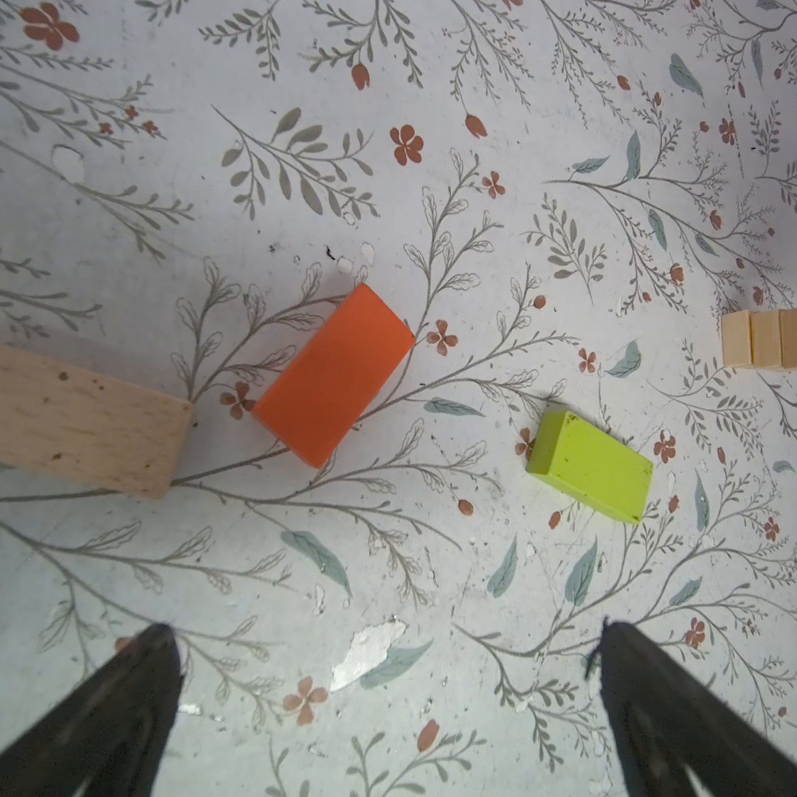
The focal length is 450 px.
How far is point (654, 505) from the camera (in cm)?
23.9
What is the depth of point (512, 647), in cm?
19.8
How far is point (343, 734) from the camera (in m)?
0.17
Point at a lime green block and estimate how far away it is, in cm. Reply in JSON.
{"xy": [580, 460], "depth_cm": 20.2}
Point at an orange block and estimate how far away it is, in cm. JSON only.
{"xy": [323, 391], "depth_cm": 15.8}
